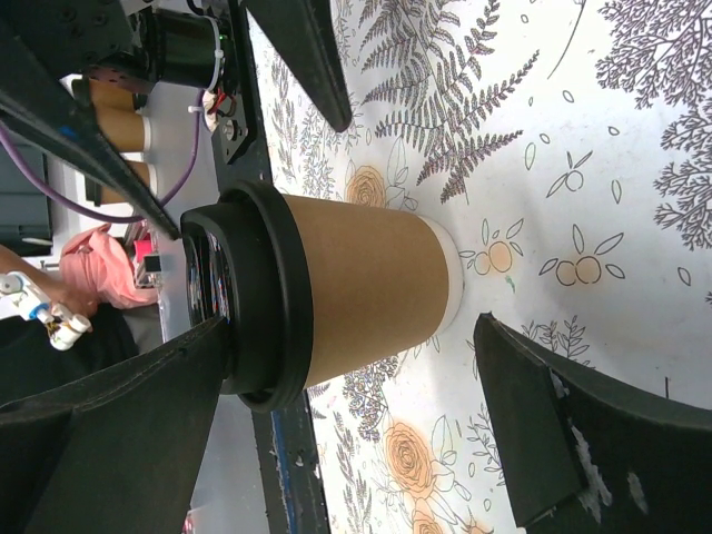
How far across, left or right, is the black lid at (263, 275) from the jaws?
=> Should be 28 mm to the left.
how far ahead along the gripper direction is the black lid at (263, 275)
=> Around 5 mm forward.
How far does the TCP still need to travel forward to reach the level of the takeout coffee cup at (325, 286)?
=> 7 mm along the approach axis.
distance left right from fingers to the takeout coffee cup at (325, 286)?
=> Probably 9 mm to the left.
